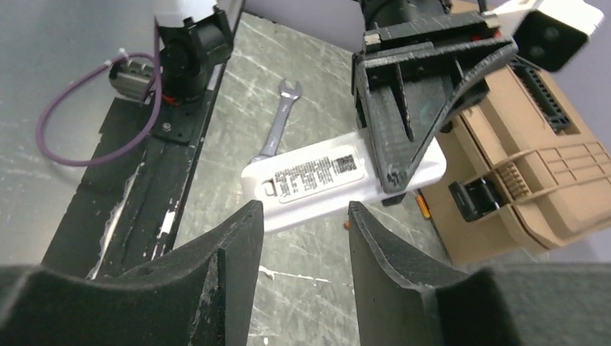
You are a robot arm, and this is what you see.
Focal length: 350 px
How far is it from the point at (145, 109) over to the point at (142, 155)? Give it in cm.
That's roughly 7.8 cm.
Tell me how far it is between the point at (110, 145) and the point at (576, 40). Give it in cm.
Somewhere around 50.5 cm.
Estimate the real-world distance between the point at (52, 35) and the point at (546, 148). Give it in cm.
Around 72.3 cm.
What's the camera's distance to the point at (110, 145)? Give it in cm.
I'd estimate 46.5 cm.
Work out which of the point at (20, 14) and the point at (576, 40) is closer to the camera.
the point at (576, 40)
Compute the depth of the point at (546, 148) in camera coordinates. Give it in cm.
Close to 45.3 cm.
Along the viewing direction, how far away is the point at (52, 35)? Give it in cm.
Its depth is about 51.3 cm.
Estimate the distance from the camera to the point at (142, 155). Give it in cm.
Estimated at 47.6 cm.
